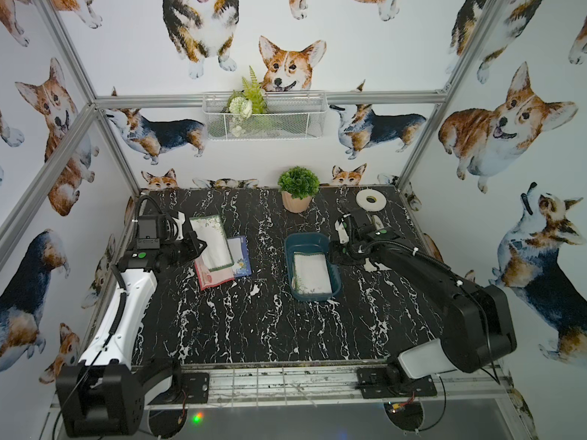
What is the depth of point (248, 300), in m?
0.914
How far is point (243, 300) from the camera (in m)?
0.914
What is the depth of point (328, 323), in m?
0.864
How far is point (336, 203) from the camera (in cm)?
119.0
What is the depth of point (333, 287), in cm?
91.5
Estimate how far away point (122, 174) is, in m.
1.151
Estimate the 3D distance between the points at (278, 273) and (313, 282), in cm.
12.4
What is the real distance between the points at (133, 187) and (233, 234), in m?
0.509
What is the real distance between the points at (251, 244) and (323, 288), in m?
0.305
